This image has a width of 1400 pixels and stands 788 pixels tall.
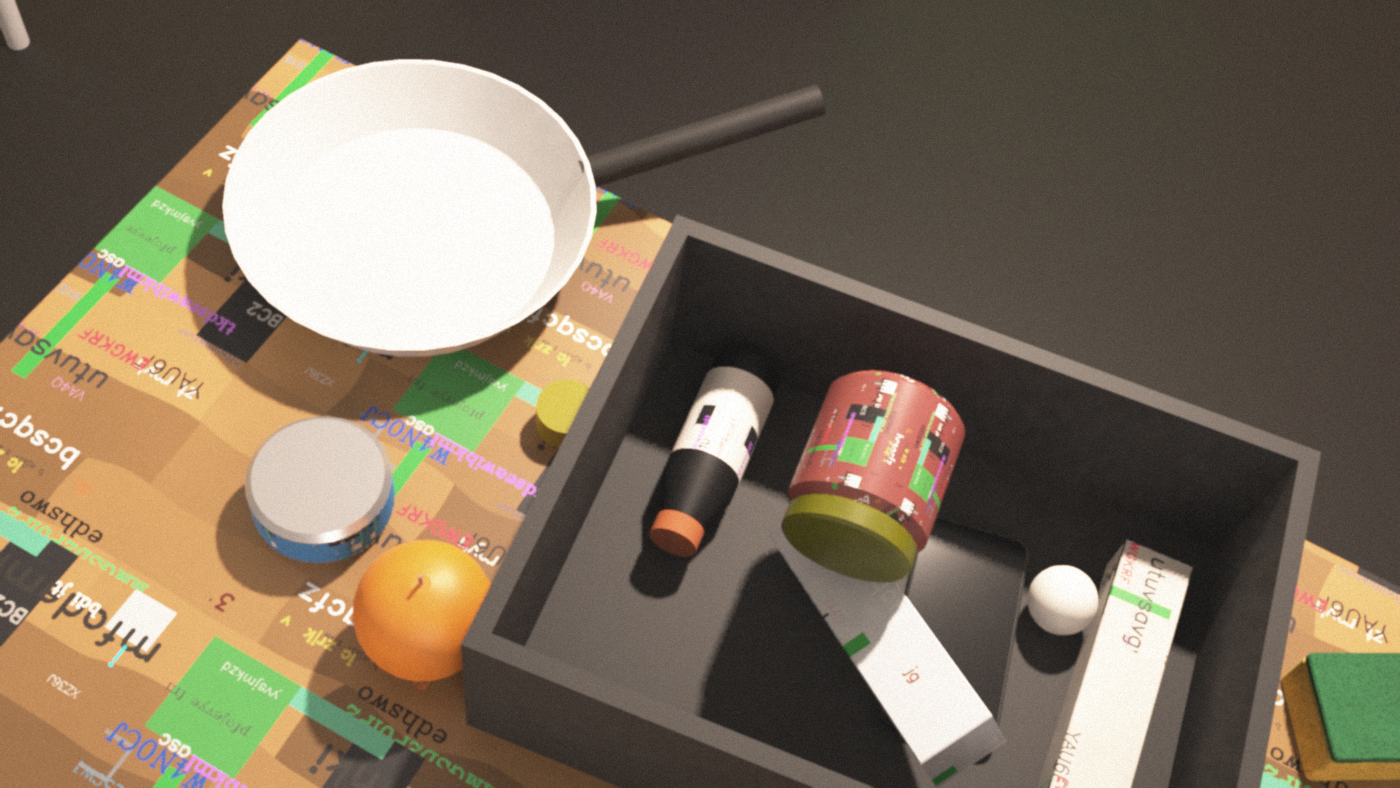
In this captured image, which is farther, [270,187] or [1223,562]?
[270,187]

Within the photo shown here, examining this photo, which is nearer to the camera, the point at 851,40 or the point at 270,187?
the point at 270,187

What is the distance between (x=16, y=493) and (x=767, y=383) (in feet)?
1.500

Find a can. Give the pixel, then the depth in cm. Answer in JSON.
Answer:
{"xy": [320, 489], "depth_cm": 90.2}

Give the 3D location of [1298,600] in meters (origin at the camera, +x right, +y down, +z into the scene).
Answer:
(0.378, 0.130, 0.972)

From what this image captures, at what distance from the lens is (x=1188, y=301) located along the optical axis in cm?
204.3

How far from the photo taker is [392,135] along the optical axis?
1.084 metres

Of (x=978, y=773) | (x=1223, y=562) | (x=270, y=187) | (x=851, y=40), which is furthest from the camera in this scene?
(x=851, y=40)

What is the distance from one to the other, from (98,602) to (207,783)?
13.0 cm

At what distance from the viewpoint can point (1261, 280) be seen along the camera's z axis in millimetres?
2075

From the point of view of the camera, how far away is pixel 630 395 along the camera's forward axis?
3.074ft

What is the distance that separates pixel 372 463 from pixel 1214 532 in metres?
0.523

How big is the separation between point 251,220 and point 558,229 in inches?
7.94

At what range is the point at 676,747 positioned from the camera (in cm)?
77.9

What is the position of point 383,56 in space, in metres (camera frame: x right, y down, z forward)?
(-0.435, -0.464, 2.118)

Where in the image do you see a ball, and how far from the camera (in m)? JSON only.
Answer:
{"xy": [1062, 600], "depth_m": 0.908}

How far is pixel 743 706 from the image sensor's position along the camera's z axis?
0.894m

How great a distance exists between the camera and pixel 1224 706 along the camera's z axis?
84.7cm

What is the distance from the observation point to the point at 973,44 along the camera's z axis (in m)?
2.249
